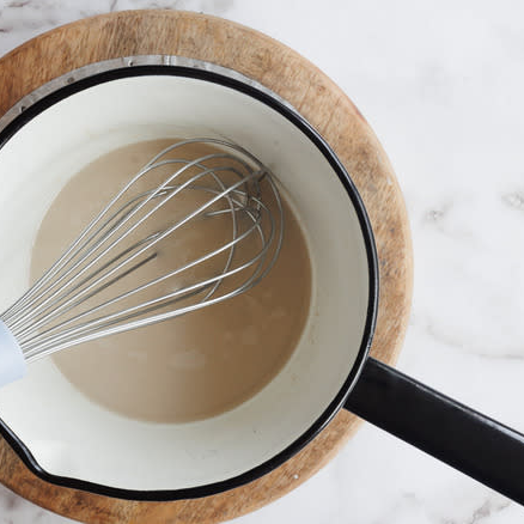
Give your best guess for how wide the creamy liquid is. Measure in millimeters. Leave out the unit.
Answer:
113
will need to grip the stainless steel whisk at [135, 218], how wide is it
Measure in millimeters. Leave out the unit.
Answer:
55
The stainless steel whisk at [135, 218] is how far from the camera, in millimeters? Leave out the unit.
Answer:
354
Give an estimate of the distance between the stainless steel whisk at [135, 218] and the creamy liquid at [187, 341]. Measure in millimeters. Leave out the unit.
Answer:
54
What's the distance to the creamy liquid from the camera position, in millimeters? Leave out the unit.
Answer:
354
